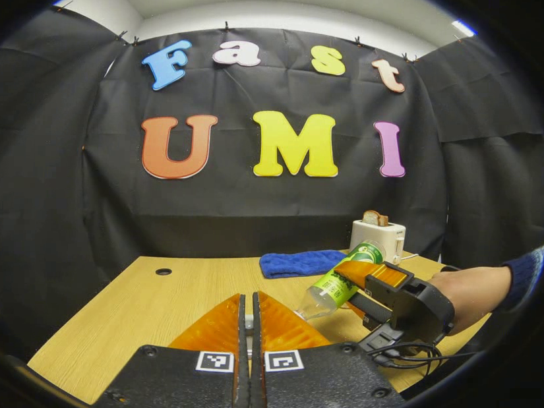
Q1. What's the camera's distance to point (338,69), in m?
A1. 0.833 m

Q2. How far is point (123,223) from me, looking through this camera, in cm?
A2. 62.7 cm

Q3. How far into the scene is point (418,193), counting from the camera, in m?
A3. 0.817 m

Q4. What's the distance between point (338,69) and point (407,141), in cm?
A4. 53.1 cm

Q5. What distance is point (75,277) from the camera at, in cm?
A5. 45.7 cm

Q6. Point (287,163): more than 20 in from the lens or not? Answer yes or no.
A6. yes

